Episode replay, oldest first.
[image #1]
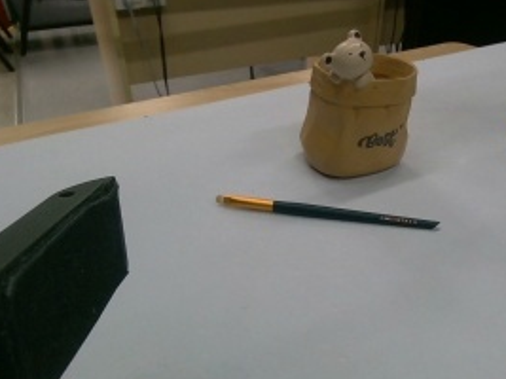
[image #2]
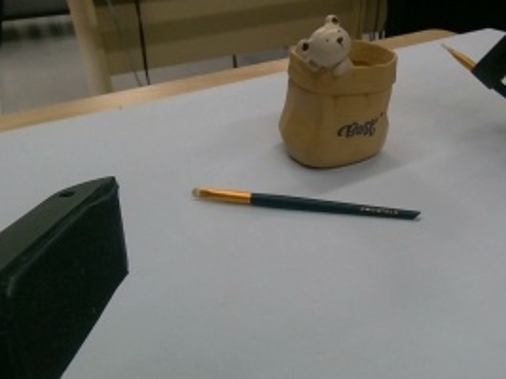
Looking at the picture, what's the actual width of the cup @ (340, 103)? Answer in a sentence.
It measures about 7.5 centimeters.
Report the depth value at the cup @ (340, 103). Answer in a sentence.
That's 28.2 centimeters.
